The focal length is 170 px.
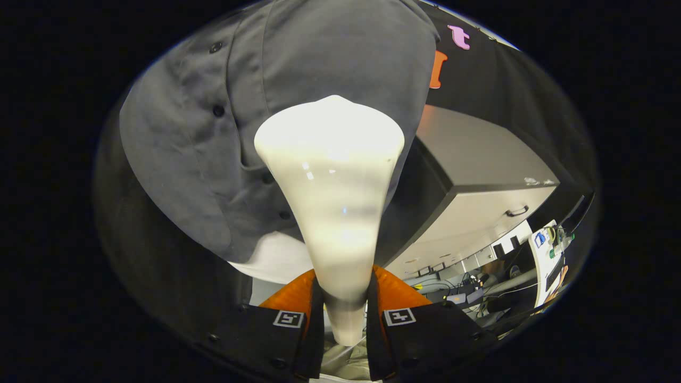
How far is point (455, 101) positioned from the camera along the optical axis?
0.786m

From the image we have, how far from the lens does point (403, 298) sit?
0.275ft

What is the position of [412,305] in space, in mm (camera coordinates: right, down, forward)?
(40, 76, 75)

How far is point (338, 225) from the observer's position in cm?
10.4

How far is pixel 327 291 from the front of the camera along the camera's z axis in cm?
10.5

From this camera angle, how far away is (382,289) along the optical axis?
0.328 ft

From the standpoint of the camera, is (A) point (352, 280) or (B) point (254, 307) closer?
(B) point (254, 307)

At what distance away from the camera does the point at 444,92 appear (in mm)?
734

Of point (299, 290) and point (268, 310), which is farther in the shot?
point (299, 290)

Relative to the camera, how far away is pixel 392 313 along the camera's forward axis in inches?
2.61

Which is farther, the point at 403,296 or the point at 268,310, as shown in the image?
the point at 403,296

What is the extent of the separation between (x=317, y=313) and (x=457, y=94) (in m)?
1.299

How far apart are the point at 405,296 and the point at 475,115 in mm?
1420

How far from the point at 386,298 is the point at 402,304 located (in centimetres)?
1.2

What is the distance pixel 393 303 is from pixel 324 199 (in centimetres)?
8.7

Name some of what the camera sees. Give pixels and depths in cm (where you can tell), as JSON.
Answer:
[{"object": "garment steamer", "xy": [335, 191], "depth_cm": 10.4}, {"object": "grey shirt", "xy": [223, 122]}, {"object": "grey cabinet", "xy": [479, 175]}, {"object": "drawer handle", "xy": [517, 211]}]

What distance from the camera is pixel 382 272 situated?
0.413 feet

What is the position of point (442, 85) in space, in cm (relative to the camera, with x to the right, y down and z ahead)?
(59.1, -76.3, 69.2)
